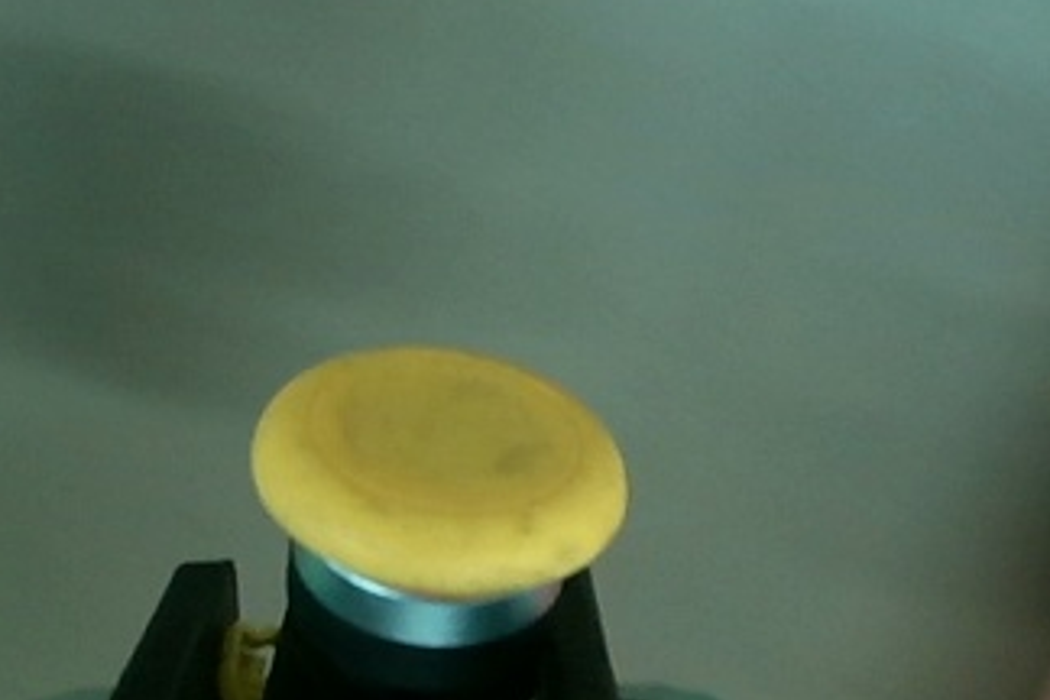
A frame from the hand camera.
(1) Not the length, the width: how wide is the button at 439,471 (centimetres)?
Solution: About 4.0 centimetres.
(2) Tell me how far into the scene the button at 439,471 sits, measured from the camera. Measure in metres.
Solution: Depth: 0.129 metres.
